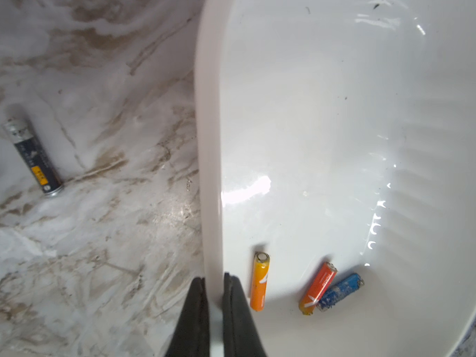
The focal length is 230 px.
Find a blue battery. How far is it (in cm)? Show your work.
Location: (351, 283)
Opposite edges: (317, 305), (360, 277)
Apparent span = √((360 - 317)² + (305 - 277)²) = 51 px
Actual span ≈ 4.3 cm
Distance = focal length · actual span / apparent span = 230 · 4.3 / 51 = 19.4 cm
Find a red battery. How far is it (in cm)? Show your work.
Location: (325, 275)
Opposite edges: (303, 313), (332, 264)
Apparent span = √((332 - 303)² + (313 - 264)²) = 57 px
Actual span ≈ 4.6 cm
Distance = focal length · actual span / apparent span = 230 · 4.6 / 57 = 18.6 cm
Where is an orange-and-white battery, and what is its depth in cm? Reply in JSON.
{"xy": [260, 260], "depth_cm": 16.8}
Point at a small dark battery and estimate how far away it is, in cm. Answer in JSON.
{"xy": [26, 143], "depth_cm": 12.1}
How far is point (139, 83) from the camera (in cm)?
12.7
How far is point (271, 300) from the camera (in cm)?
19.3
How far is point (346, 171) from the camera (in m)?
0.164
